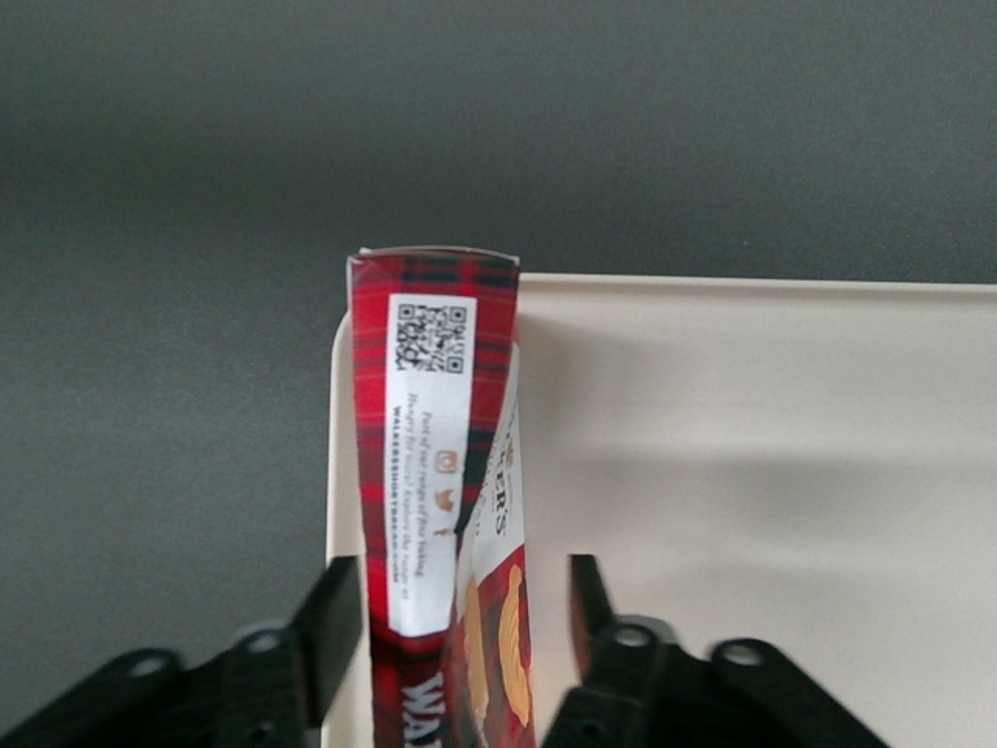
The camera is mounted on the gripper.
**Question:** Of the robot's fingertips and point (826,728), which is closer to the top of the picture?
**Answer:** The robot's fingertips are closer to the top edge than point (826,728).

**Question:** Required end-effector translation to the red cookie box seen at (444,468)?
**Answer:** Reaching the red cookie box seen at (444,468) means the fingers travel 0.1 centimetres to the left, 3.8 centimetres up and 2.5 centimetres back.

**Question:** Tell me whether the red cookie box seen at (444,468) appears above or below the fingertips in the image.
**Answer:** In the image, the red cookie box seen at (444,468) is above the fingertips.

